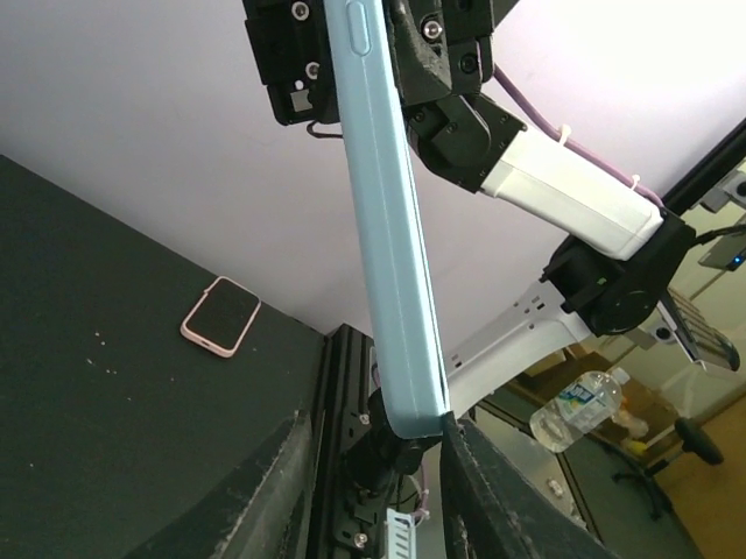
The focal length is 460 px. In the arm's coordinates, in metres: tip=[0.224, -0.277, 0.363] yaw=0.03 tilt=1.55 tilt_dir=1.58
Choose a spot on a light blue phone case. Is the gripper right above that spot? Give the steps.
Light blue phone case: at (389, 230)
Where the gripper would land: (377, 440)
Error right in the picture ≈ -0.021 m, ignoring height (the point only appears right of the landing spot because of the viewpoint)
Error up in the picture ≈ 0.015 m
Picture right, in the arm's axes = (cos(yaw), sin(yaw)) = (cos(0.03), sin(0.03)) = (1.000, 0.030)
Picture up, in the arm's axes = (-sin(yaw), cos(yaw)) = (-0.030, 1.000)
Move = error right · picture right + error up · picture up = -0.021 · (1.000, 0.030) + 0.015 · (-0.030, 1.000) = (-0.021, 0.014) m
Target = tip + move = (0.224, -0.277) + (-0.021, 0.014) = (0.203, -0.263) m
Length of the move = √((-0.021)² + 0.014²) = 0.025 m
Lined up (within 0.02 m)? 0.025 ≥ 0.02, so no
